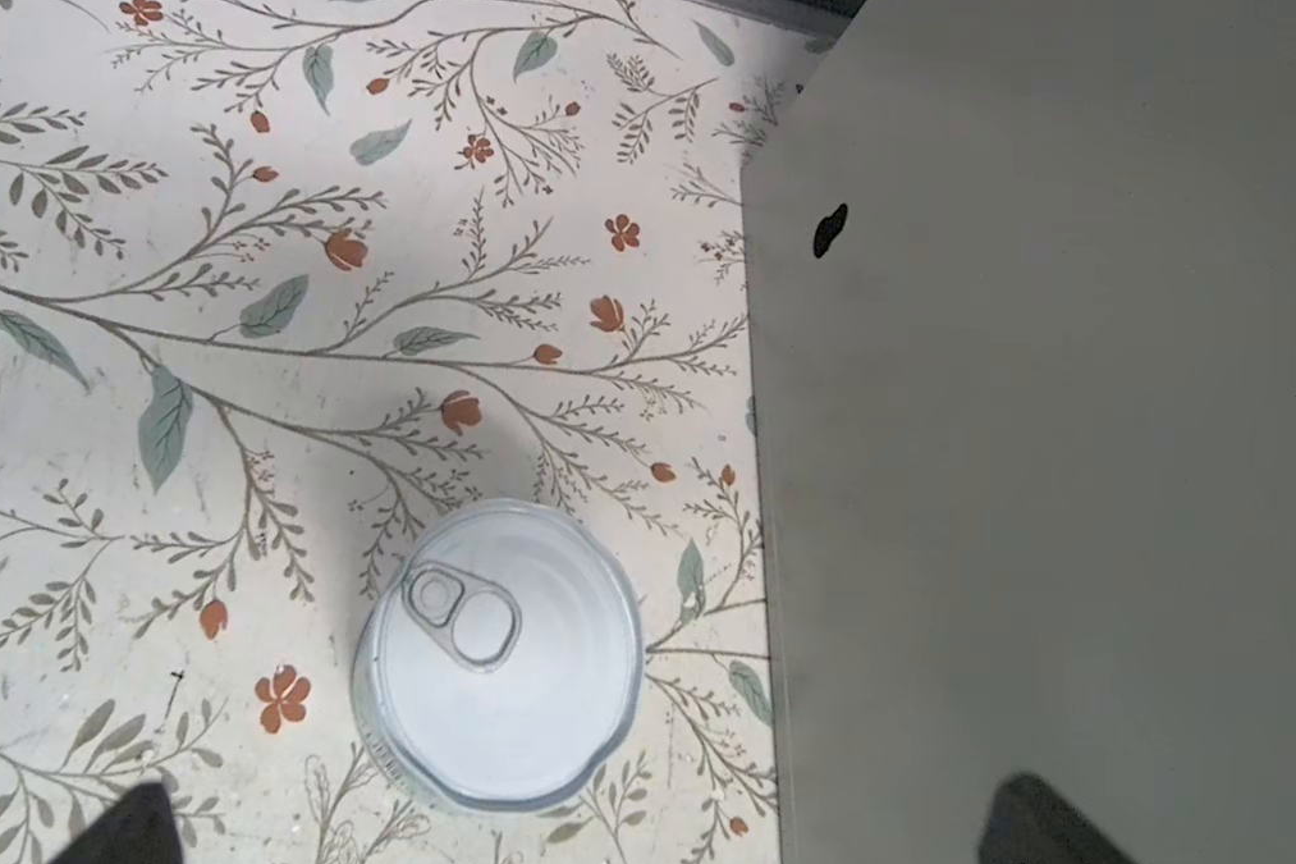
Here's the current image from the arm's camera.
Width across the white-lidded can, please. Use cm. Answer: Around 7.2 cm, I'd say.
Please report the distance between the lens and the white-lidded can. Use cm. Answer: That's 22.8 cm.
